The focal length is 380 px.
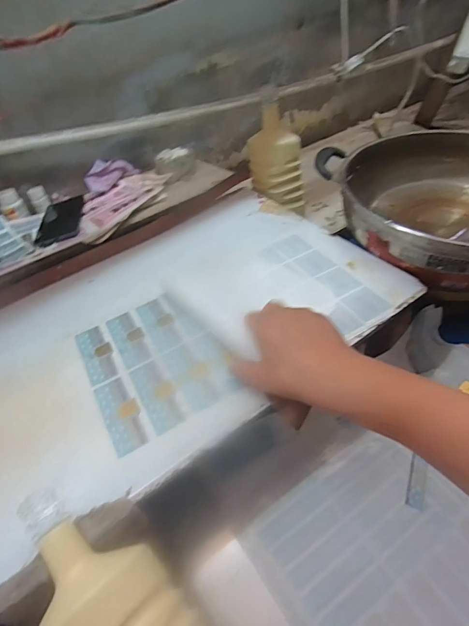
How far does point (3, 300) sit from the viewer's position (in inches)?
22.63

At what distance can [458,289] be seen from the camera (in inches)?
20.52

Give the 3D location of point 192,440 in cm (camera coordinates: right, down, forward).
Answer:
(-4.2, 12.9, 38.9)

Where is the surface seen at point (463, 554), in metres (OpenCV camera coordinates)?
(0.238, 0.251, 0.400)

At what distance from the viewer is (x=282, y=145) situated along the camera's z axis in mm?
679

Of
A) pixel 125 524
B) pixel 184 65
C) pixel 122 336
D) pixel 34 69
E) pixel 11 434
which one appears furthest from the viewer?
pixel 184 65

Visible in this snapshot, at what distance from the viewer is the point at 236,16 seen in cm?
80.1

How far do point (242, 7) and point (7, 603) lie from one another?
3.294ft

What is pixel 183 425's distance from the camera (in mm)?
402

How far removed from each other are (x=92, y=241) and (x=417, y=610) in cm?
64.1

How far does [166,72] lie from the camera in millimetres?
798

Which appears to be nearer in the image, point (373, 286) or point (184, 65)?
point (373, 286)

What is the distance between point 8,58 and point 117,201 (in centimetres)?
27.2

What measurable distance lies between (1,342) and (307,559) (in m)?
0.465

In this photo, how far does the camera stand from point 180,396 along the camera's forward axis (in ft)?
1.406

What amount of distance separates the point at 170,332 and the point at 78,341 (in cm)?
12.6

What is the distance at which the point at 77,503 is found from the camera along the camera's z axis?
349mm

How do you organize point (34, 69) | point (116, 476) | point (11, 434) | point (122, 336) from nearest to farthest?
point (116, 476) → point (11, 434) → point (122, 336) → point (34, 69)

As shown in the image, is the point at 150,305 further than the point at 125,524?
Yes

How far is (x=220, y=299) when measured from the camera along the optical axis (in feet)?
1.739

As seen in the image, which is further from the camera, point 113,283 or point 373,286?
point 113,283

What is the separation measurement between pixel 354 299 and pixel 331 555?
0.966 feet

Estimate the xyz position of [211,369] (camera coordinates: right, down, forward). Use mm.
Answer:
(-27, 65, 446)
